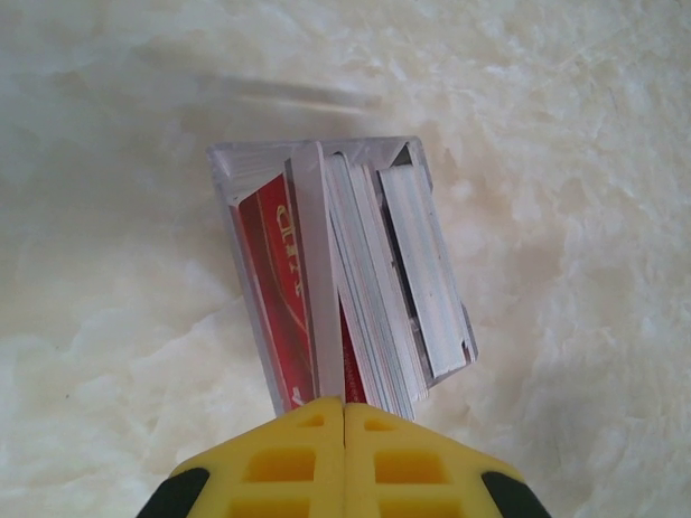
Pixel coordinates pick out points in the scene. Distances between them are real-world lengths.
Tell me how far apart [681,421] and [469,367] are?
0.22 meters

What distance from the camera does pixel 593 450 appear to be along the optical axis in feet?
0.95

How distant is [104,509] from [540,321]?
0.25 metres

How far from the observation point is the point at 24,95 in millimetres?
167

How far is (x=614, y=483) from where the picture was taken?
29.6 cm

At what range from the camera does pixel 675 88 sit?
410mm

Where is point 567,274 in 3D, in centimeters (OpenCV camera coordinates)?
(15.2, 1.1, 30.1)

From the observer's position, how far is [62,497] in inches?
6.13

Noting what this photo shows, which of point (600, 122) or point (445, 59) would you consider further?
point (600, 122)

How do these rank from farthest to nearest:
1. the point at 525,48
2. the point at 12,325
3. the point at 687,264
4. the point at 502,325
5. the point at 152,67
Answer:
1. the point at 687,264
2. the point at 525,48
3. the point at 502,325
4. the point at 152,67
5. the point at 12,325

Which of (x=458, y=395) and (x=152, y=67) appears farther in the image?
(x=458, y=395)

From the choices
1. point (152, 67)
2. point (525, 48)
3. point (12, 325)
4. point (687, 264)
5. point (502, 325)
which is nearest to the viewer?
point (12, 325)

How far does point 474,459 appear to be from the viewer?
6.6 cm

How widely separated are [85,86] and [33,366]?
0.11 m

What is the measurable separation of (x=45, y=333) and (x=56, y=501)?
6.0 centimetres

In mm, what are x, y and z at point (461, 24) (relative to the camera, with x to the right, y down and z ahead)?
(76, -153, 286)

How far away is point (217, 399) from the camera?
0.18 meters

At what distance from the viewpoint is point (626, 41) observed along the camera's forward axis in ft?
1.25

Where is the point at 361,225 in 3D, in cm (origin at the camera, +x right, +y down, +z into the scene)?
(0.5, -1.1, 14.7)

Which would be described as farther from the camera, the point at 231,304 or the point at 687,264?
the point at 687,264

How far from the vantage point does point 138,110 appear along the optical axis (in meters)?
0.19

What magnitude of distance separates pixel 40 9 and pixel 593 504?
39.9cm
